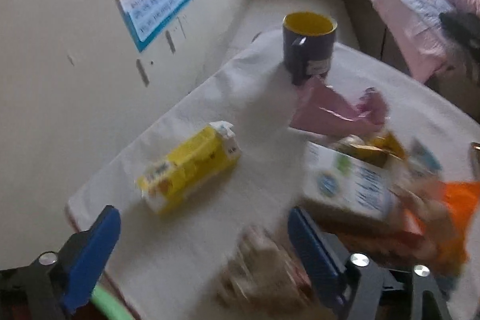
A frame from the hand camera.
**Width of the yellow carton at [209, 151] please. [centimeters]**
5.0 cm wide.

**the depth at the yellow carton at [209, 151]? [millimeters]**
It's roughly 265 mm from the lens.

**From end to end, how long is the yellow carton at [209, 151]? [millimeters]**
Somewhere around 119 mm.

